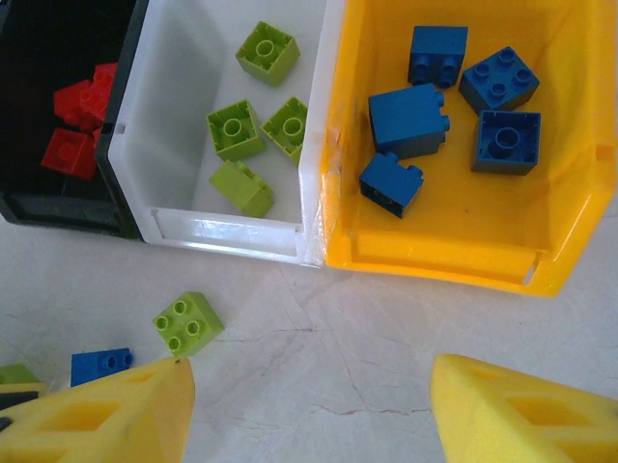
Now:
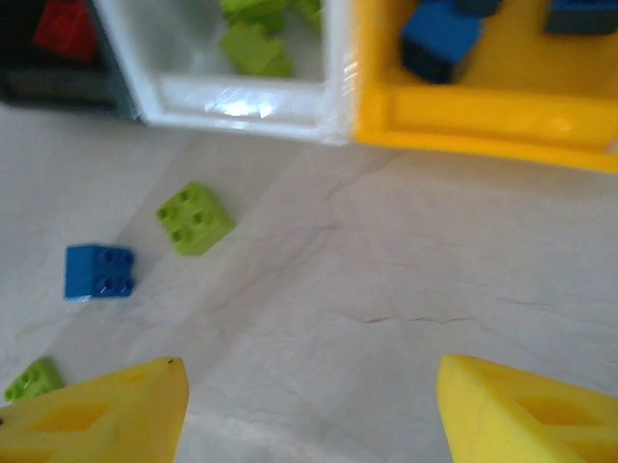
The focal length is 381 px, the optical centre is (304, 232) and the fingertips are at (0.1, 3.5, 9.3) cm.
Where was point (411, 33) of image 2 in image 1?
[368, 180]
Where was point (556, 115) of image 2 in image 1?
[484, 256]
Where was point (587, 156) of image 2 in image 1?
[511, 285]
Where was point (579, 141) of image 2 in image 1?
[505, 274]
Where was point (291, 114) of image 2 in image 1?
[274, 244]
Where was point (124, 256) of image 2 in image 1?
[124, 358]
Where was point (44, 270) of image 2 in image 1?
[46, 367]
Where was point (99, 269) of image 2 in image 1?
[103, 374]
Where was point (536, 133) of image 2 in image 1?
[471, 267]
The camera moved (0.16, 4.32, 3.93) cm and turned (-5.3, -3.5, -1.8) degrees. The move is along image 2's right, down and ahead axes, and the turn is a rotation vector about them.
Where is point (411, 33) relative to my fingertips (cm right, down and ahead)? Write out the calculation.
Match in image 1: (368, 180)
Lens distortion: small
Without the rotation = (368, 180) rotated by (5.3, 3.5, 1.8) degrees = (396, 145)
Disparity in y = 145 - 33 = 112 px
Pixels from centre = 145 - 232 = -87 px
Depth = (focal length × move down - pixels from centre × move ahead) / disparity = (381 × 4.32 - (-87) × 3.93) / 112 = (1645.92 - (-341.91)) / 112 = 1987.83 / 112 = 17.7 cm
Right of the camera = (x - centre x) × depth / focal length = (411 - 304) × 17.7 / 381 = 5.0 cm
Down from the camera = (y - centre y) × depth / focal length = (33 - 232) × 17.7 / 381 = -9.2 cm
Offset = (right, down, depth) - fingertips = (5.0, -9.2, 17.7) - (0.1, 3.5, 9.3) = (4.9, -12.7, 8.4) cm
If I closed now, would that point be between the fingertips? no
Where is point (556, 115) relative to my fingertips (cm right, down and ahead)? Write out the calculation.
Match in image 1: (484, 256)
Lens distortion: small
Without the rotation = (484, 256) rotated by (5.3, 3.5, 1.8) degrees = (513, 227)
Disparity in y = 227 - 115 = 112 px
Pixels from centre = 227 - 232 = -5 px
Depth = (focal length × move down - pixels from centre × move ahead) / disparity = (381 × 4.32 - (-5) × 3.93) / 112 = (1645.92 - (-19.65)) / 112 = 1665.57 / 112 = 14.9 cm
Right of the camera ≈ 10.0 cm
Down from the camera ≈ -4.7 cm
Offset = (right, down, depth) - fingertips = (10.0, -4.7, 14.9) - (0.1, 3.5, 9.3) = (9.9, -8.2, 5.6) cm
If I closed now, would that point be between the fingertips? no
